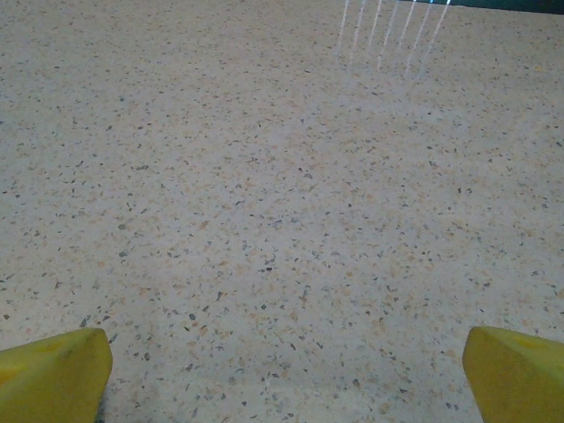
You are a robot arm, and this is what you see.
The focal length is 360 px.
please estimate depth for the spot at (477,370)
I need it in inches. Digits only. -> 3.5
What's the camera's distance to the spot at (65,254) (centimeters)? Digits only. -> 17.8
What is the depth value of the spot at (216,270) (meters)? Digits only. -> 0.178
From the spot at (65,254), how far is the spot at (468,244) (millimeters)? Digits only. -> 214
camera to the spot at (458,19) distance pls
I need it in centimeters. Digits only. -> 37.4
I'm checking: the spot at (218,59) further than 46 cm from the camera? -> No
